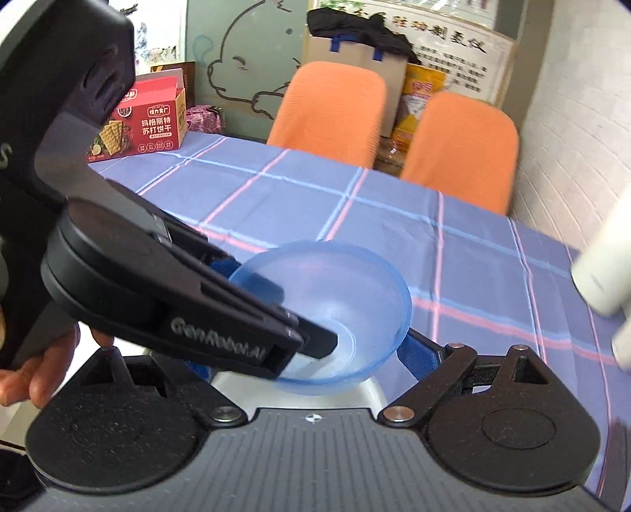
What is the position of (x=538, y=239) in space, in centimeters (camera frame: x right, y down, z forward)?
(43.3, -3.4, 45.4)

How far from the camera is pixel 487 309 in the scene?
1.047 feet

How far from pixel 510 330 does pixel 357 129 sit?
2.447 ft

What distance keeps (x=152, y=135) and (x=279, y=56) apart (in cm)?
112.1

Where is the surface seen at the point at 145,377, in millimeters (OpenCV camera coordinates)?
(-53, 38, 75)

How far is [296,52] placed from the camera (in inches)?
48.33

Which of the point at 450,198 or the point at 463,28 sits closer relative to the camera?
the point at 450,198

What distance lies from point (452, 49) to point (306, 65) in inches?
26.89

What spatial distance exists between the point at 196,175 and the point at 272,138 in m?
0.565

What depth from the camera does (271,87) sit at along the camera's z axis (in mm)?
1395

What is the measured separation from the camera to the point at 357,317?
0.150 m

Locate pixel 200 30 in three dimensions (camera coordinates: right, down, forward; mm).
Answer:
(-671, -1325, 1244)

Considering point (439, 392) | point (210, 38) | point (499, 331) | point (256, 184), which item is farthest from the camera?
point (210, 38)

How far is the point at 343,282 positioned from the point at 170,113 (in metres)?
0.519

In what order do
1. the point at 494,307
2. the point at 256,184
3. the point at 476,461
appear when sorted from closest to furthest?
the point at 476,461 < the point at 494,307 < the point at 256,184

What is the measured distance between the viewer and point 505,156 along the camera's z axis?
0.777 metres

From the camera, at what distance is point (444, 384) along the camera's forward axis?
67 millimetres

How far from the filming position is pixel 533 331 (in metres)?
0.297

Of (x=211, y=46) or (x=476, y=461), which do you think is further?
(x=211, y=46)

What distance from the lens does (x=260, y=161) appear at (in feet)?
1.711

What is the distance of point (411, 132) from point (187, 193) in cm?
102.3

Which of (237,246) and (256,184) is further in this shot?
(256,184)

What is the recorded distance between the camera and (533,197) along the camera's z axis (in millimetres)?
841
